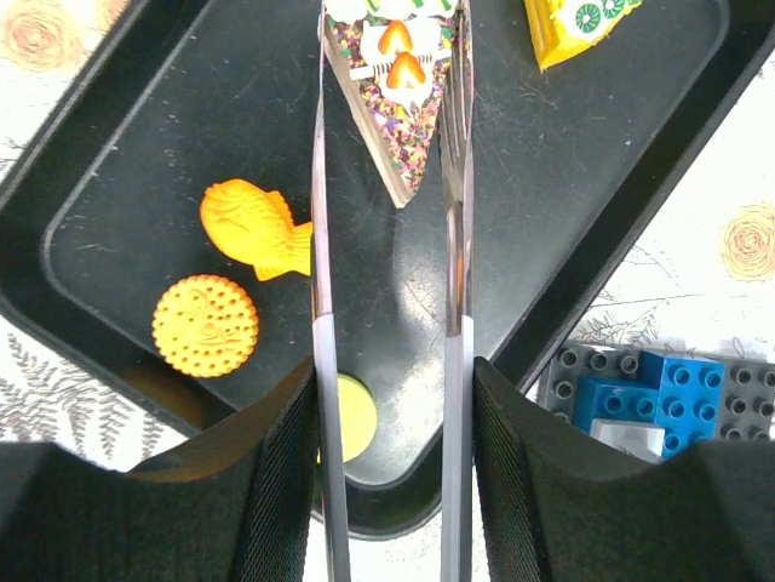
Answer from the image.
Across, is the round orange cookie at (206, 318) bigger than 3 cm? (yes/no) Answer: Yes
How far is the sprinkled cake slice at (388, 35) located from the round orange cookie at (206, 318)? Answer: 15.5 cm
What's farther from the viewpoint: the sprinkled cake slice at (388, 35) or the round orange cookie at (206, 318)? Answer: The round orange cookie
